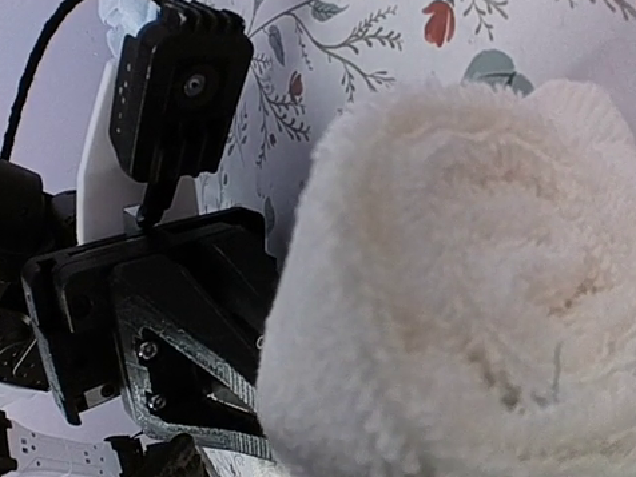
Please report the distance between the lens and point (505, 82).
8.2 cm
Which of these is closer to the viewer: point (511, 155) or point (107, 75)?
point (511, 155)
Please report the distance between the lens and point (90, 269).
12.5 cm
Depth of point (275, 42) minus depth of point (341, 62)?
4.1 cm
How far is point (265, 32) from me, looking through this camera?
18.2 cm
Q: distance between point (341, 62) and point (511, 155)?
9.2 cm
